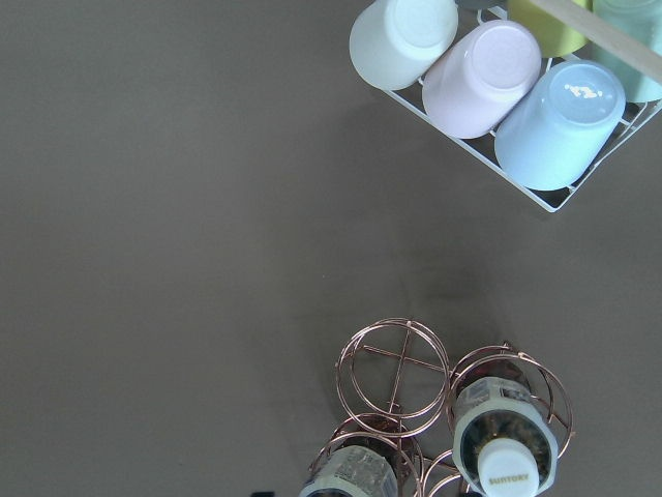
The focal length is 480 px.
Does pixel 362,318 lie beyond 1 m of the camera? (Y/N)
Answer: N
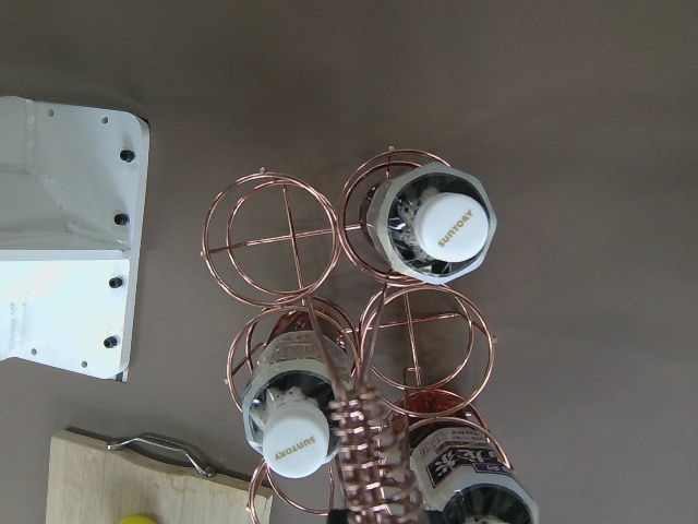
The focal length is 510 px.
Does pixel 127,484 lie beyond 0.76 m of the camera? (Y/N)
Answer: N
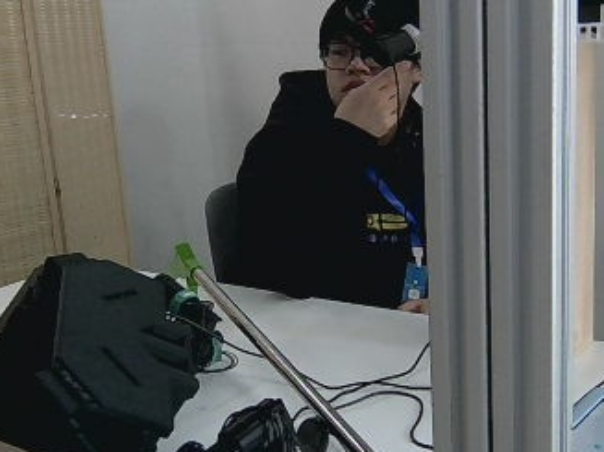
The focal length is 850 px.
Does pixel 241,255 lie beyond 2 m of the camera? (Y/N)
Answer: N
